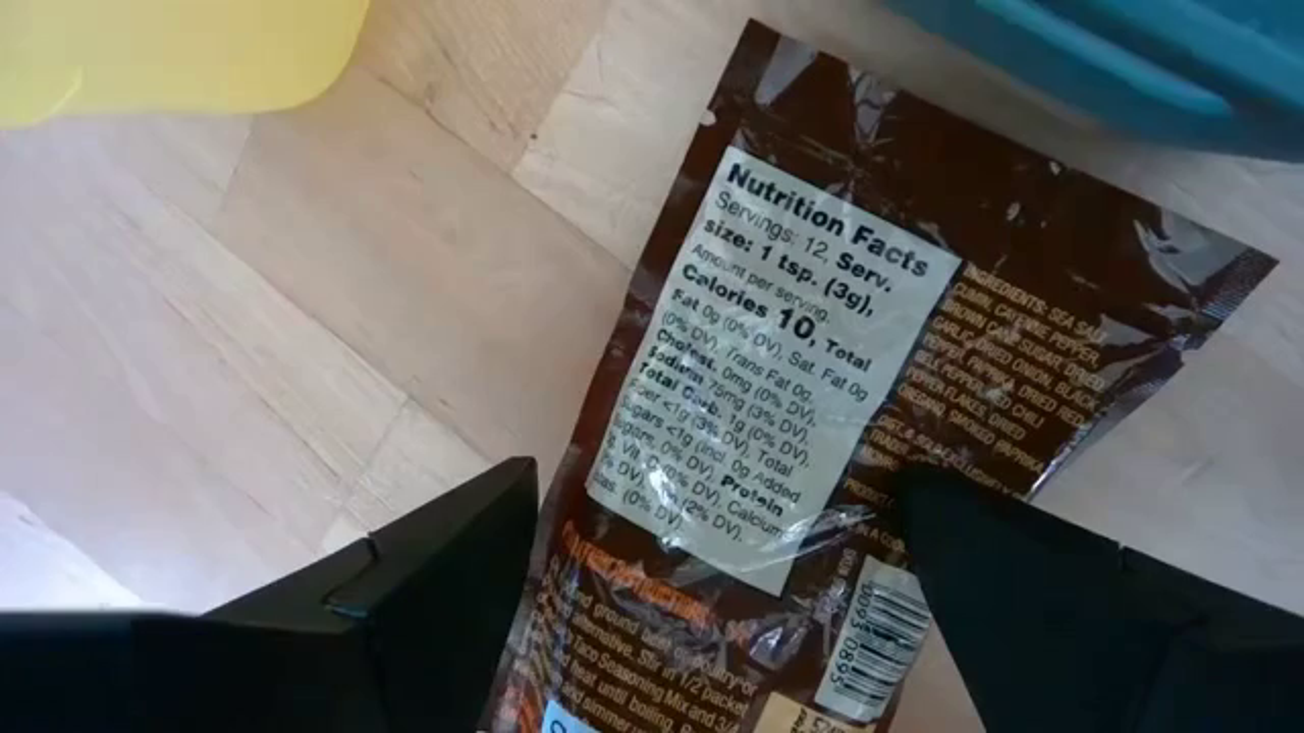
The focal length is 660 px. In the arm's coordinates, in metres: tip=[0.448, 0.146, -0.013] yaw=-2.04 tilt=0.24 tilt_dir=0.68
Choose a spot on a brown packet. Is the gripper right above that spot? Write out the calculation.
Brown packet: pixel (836, 387)
Where the gripper would land: (719, 488)
Offset right in the picture ~ 0.018 m
Offset up in the picture ~ 0.020 m
Picture right, in the arm's axes = (cos(yaw), sin(yaw)) = (cos(-2.04), sin(-2.04)) = (-0.452, -0.892)
Picture up, in the arm's axes = (-sin(yaw), cos(yaw)) = (0.892, -0.452)
Move = offset right * picture right + offset up * picture up = 0.018 * (-0.452, -0.892) + 0.020 * (0.892, -0.452) = (0.010, -0.025) m
New position = tip + move = (0.448, 0.146) + (0.010, -0.025) = (0.458, 0.121) m
Length of the move = sqrt(0.010**2 + (-0.025)**2) = 0.027 m
Lined up (within 0.02 m)? 0.027 >= 0.02, so no
